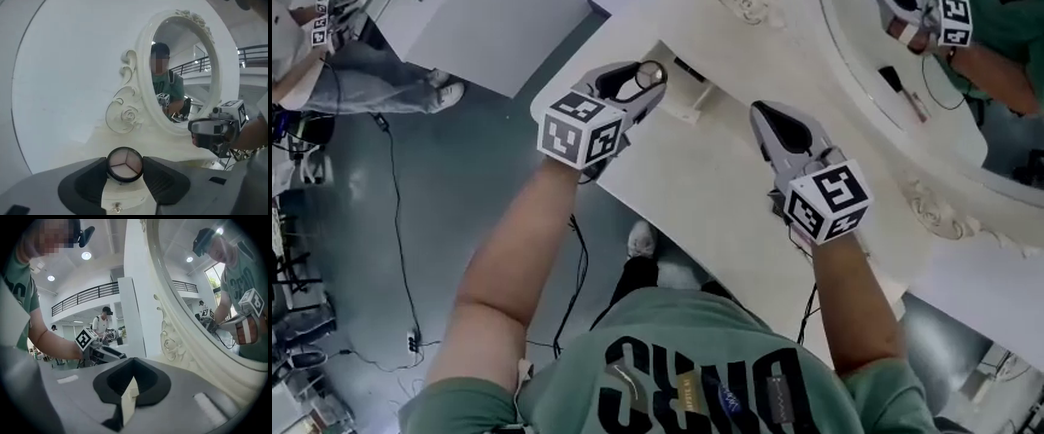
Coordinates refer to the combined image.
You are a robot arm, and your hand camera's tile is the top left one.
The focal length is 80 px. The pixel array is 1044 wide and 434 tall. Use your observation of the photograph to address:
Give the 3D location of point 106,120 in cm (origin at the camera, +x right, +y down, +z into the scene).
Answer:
(-10.3, 4.6, 28.4)

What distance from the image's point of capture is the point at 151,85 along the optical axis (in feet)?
0.93

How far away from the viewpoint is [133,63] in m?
0.27

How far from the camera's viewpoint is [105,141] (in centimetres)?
29.5

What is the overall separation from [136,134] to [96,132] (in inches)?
6.24

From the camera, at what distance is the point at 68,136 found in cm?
27.5

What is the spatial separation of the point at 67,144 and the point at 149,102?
15.70 inches

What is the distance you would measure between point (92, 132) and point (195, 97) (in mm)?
523

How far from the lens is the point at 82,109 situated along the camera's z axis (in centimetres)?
27.3

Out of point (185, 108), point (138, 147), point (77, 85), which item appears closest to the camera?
point (77, 85)

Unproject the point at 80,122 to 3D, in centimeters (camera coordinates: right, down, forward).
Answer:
(-21.1, 5.5, 27.8)

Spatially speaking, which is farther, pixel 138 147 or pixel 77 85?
pixel 138 147

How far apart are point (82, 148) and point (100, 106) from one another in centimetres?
20.6

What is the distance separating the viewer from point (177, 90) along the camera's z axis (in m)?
0.35

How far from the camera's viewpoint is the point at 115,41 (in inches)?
10.01

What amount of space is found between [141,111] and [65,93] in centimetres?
30.4

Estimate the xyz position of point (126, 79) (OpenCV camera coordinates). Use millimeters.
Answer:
(-25, -99, 279)

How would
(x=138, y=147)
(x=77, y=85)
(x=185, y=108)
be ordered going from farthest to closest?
(x=185, y=108)
(x=138, y=147)
(x=77, y=85)

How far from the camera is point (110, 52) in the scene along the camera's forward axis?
0.846 ft

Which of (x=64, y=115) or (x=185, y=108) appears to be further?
(x=185, y=108)

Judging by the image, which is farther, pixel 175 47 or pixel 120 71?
pixel 175 47

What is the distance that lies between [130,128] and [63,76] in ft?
1.09

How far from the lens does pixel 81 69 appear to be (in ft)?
0.82
